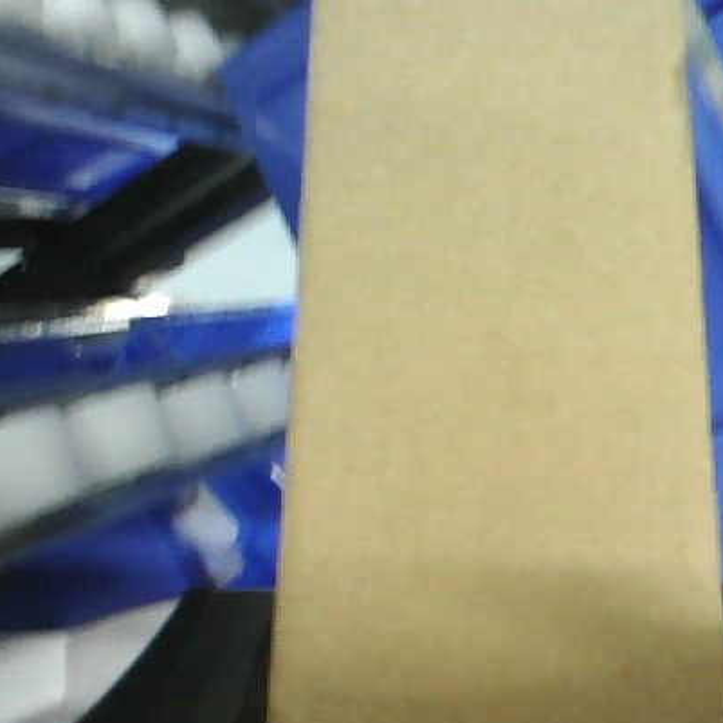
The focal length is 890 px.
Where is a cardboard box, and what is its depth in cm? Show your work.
Pixel: (496, 451)
Edge pixels: (291, 432), (709, 432)
Size in pixels = 709 - 291 = 418 px
Real size: about 4.7 cm
Depth = focal length * real size / size in pixels = 890 * 4.7 / 418 = 10.0 cm
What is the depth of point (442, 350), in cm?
9.7
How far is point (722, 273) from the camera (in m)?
0.29
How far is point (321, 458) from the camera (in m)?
0.10
